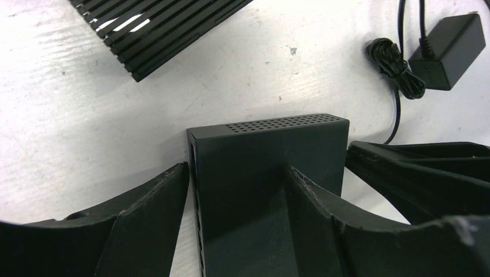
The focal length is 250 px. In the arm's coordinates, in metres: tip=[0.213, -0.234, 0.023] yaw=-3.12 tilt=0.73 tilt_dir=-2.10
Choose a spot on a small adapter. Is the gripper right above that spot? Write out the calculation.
Small adapter: at (453, 44)
Spot straight below the gripper: (235, 169)
Error right in the picture ≈ 0.168 m
Error up in the picture ≈ 0.076 m
Picture right, in the arm's axes = (cos(yaw), sin(yaw)) = (cos(-3.12), sin(-3.12)) = (-1.000, -0.022)
Picture up, in the arm's axes = (-sin(yaw), cos(yaw)) = (0.022, -1.000)
Move = error right × picture right + error up × picture up = 0.168 × (-1.000, -0.022) + 0.076 × (0.022, -1.000) = (-0.166, -0.080) m
Target = tip + move = (0.213, -0.234) + (-0.166, -0.080) = (0.047, -0.314) m
Distance to move = √((-0.166)² + (-0.080)²) = 0.184 m
Lined up (within 0.02 m)? 0.184 ≥ 0.02, so no
